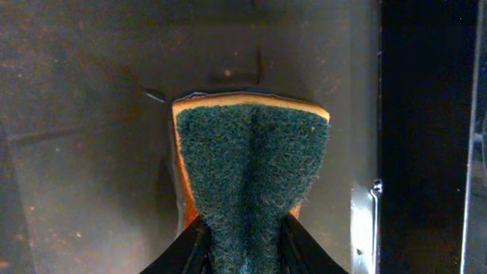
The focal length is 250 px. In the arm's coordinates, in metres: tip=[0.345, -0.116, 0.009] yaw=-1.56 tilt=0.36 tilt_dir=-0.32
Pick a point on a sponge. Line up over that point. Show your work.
Sponge: at (251, 167)
Spot straight below the gripper: (243, 224)
Error right in the picture: about 0.002 m
Error up in the picture: about 0.024 m
Picture right, in the arm's axes = (cos(yaw), sin(yaw)) = (cos(-1.56), sin(-1.56)) = (0.011, -1.000)
Picture up, in the arm's axes = (-sin(yaw), cos(yaw)) = (1.000, 0.011)
Move = error right * picture right + error up * picture up = 0.002 * (0.011, -1.000) + 0.024 * (1.000, 0.011) = (0.024, -0.002) m
Goal = tip + move = (0.345, -0.116) + (0.024, -0.002) = (0.369, -0.118) m
Distance to move = sqrt(0.024^2 + (-0.002)^2) = 0.024 m
Lined up before the move (within 0.02 m)? 0.024 >= 0.02, so no
